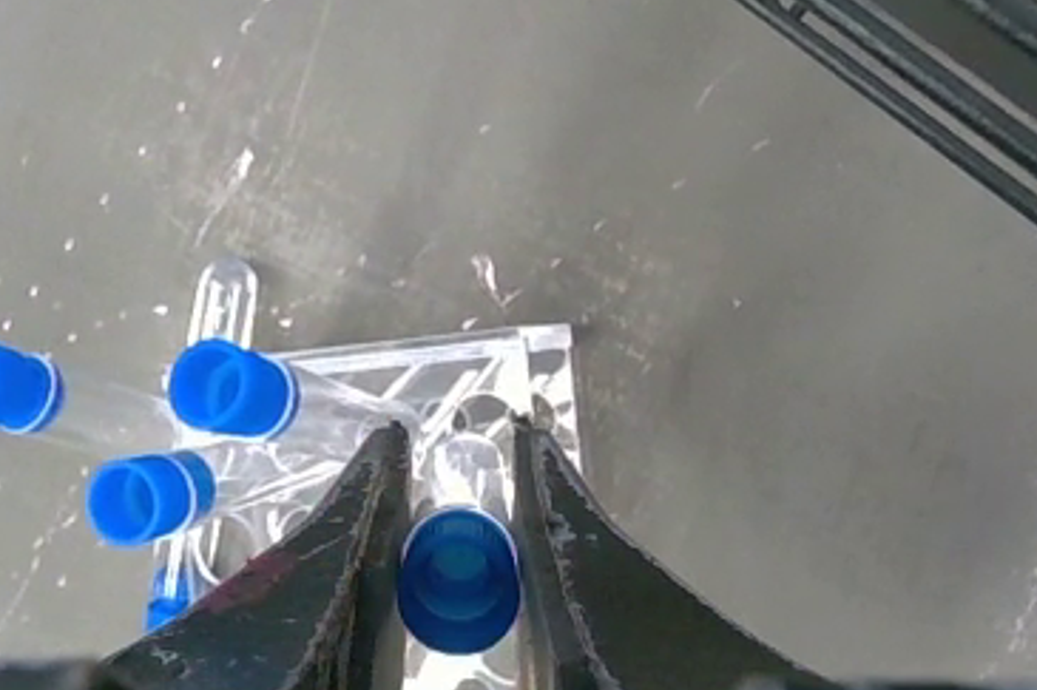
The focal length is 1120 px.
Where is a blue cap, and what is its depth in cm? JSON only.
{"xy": [458, 566], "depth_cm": 11.9}
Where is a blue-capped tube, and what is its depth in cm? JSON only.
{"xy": [4, 387], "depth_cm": 16.6}
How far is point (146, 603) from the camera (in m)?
0.262
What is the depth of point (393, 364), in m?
0.236
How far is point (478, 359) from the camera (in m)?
0.228
